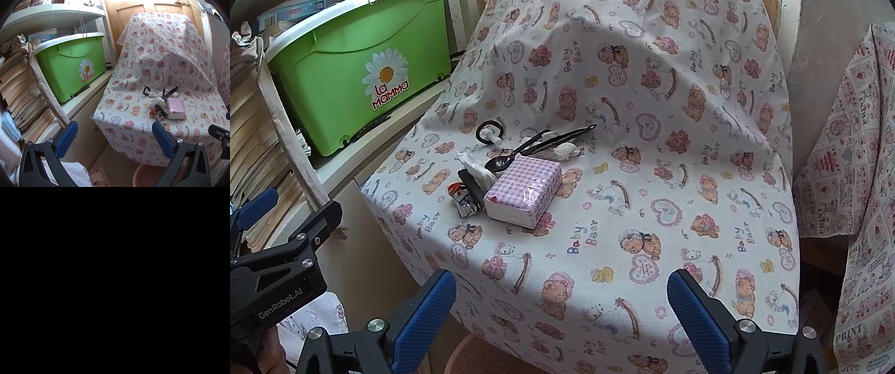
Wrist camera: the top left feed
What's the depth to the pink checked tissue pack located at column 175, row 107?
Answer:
20.6 cm
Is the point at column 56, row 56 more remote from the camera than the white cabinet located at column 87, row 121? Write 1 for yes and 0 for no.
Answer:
0
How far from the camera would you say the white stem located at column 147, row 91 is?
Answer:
32.4 cm
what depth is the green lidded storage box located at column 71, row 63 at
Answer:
32.9 cm
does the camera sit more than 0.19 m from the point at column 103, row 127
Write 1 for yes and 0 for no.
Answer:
1
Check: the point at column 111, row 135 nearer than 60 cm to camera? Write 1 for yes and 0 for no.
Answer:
1
